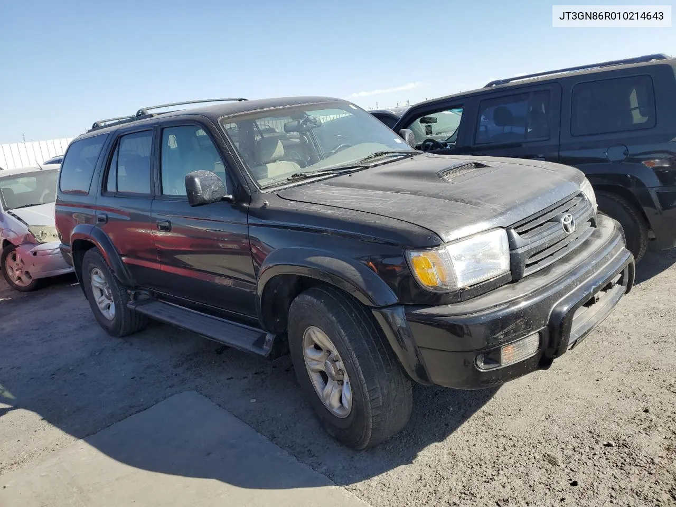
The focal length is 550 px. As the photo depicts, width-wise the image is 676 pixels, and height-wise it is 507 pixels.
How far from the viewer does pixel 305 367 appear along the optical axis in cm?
321

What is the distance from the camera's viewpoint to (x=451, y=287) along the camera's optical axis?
8.31 ft

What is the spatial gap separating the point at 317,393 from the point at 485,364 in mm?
1077

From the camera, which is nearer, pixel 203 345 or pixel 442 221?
pixel 442 221

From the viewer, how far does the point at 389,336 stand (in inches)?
104

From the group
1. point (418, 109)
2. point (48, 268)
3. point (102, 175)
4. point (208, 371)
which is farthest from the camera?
point (48, 268)

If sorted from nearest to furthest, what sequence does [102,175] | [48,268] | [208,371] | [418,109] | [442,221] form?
[442,221] → [208,371] → [102,175] → [418,109] → [48,268]

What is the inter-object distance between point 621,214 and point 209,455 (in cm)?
383

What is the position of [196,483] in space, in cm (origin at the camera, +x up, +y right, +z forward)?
(-124, -76, 293)

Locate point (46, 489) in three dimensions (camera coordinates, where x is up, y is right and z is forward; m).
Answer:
(-1.33, -1.65, 3.09)

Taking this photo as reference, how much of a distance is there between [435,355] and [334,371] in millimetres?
705

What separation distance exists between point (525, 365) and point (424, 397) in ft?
3.27

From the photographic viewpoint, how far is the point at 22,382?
4602 millimetres

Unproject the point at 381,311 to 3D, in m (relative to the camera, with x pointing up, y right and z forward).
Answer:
(-0.28, 0.21, 2.63)

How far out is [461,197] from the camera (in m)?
2.91

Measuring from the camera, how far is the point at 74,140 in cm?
578

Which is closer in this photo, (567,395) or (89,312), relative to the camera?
(567,395)

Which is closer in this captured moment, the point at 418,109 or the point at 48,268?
the point at 418,109

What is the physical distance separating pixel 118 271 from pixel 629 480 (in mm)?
4209

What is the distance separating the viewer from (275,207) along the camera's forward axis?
10.7 feet

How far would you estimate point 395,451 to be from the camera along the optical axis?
299 centimetres

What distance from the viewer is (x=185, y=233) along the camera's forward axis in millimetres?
3938

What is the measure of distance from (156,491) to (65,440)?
3.45ft
